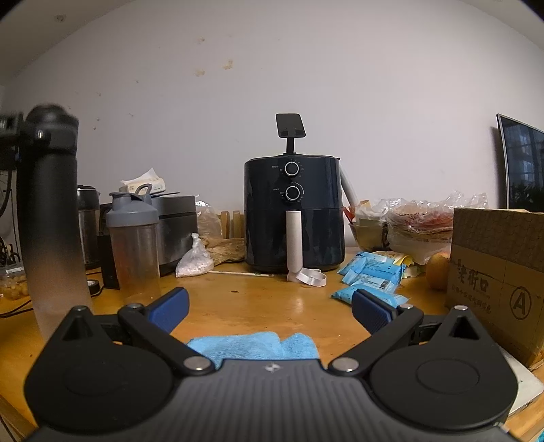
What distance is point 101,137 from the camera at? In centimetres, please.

107.2 cm

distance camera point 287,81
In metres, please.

0.971 m

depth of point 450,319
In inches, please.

2.8 in

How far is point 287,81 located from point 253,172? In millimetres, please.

631 mm

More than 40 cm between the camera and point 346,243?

yes

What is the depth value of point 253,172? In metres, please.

0.618 m

